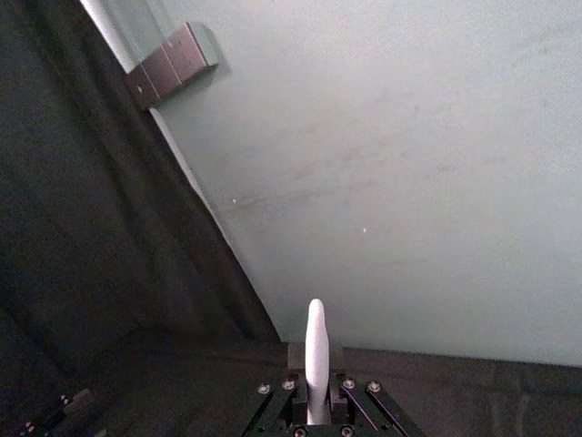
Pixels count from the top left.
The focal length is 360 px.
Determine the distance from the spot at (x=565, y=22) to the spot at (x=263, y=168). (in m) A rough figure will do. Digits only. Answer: 0.58
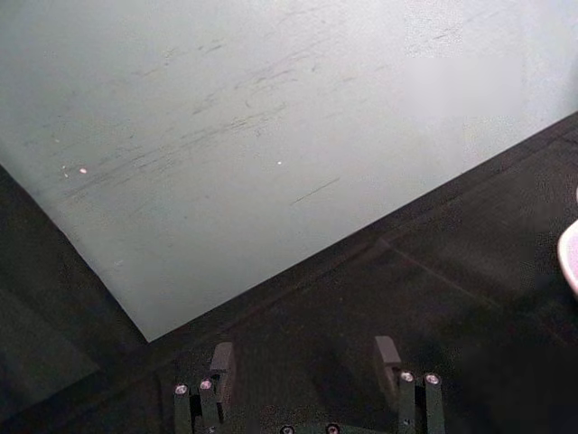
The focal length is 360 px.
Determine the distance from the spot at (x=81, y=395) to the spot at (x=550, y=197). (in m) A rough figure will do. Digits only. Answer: 0.56
